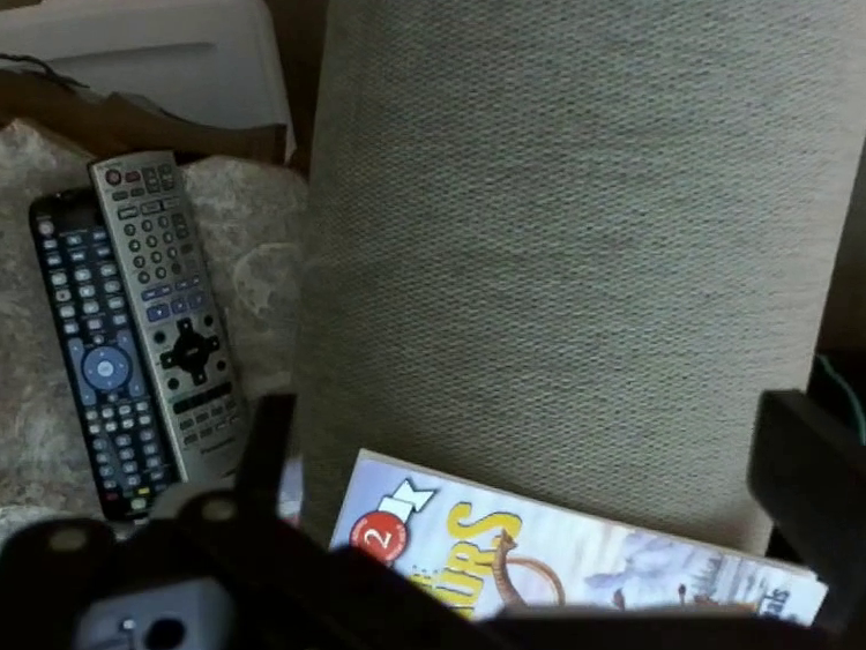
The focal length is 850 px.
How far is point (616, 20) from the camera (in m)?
0.336
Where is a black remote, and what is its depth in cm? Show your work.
Location: (133, 464)
Opposite edges: (66, 364), (138, 346)
Apparent size = sqrt((138 - 66)**2 + (364 - 346)**2) = 74 px
True size ~ 4.3 cm
Distance from the camera = focal length * true size / apparent size = 850 * 4.3 / 74 = 49.4 cm
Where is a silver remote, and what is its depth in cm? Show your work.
Location: (149, 213)
Opposite edges: (136, 326), (215, 304)
Apparent size = sqrt((215 - 136)**2 + (326 - 304)**2) = 82 px
True size ~ 4.7 cm
Distance from the camera = focal length * true size / apparent size = 850 * 4.7 / 82 = 48.7 cm
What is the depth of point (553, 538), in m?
0.383
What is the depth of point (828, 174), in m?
0.381
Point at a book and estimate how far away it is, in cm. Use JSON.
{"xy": [498, 551], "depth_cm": 38.3}
